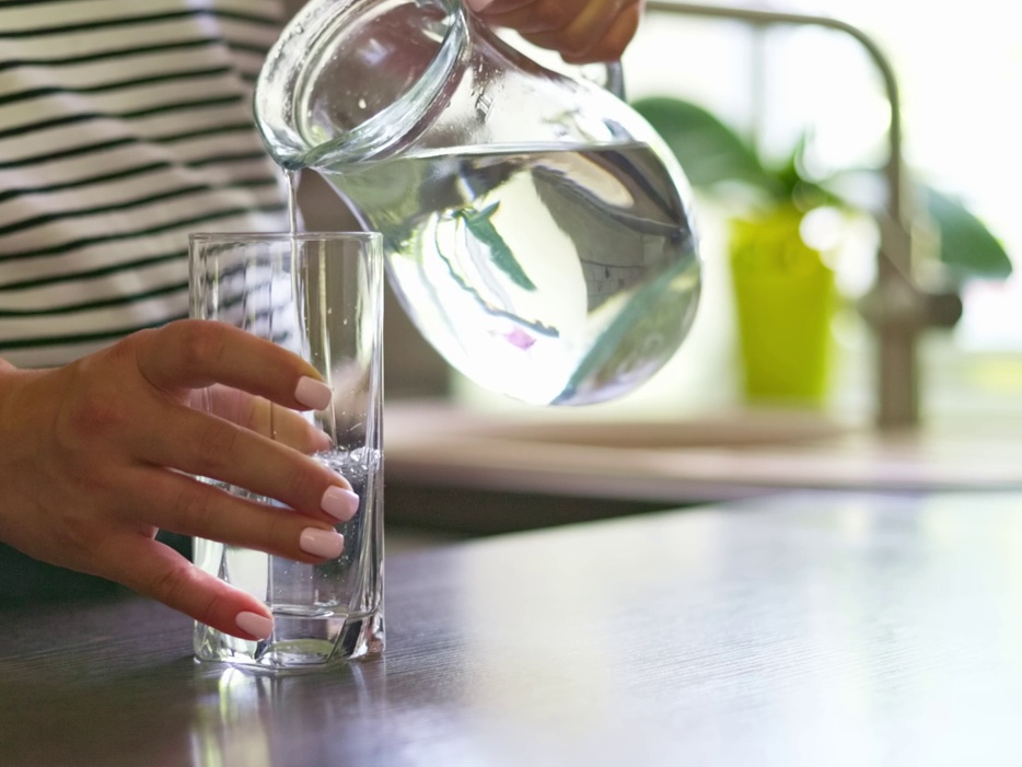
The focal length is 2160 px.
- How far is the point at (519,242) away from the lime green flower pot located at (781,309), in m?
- Close to 0.880 meters.
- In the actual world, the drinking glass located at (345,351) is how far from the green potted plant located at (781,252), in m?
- Somewhere around 0.934 meters.
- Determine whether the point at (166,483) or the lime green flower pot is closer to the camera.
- Going with the point at (166,483).
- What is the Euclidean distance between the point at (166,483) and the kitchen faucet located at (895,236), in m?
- I get 0.816 meters.
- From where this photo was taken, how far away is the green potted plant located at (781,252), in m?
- The depth is 1.624 meters.
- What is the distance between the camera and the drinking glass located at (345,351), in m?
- Estimated at 0.729 meters.
